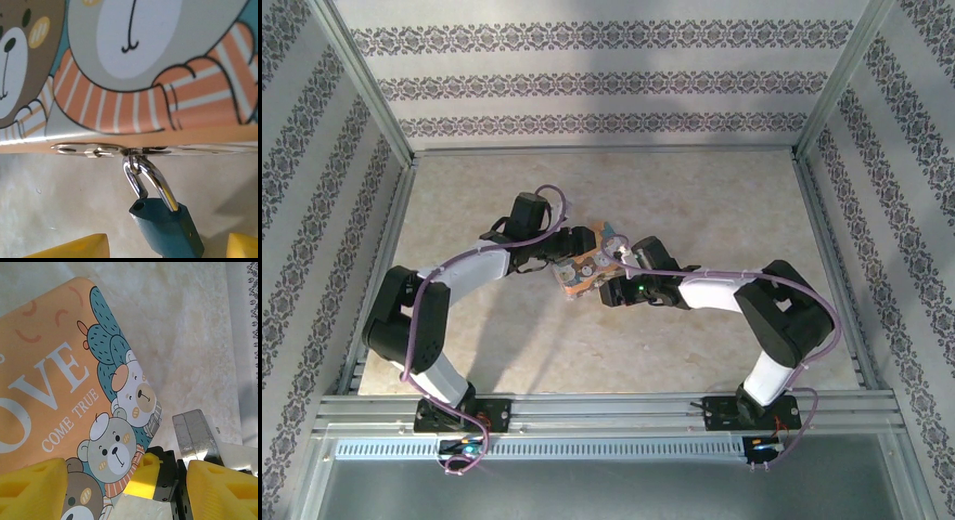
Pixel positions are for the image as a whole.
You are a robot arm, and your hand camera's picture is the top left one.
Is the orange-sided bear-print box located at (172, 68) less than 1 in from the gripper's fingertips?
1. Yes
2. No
2
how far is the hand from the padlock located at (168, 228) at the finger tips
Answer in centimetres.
1.6 cm
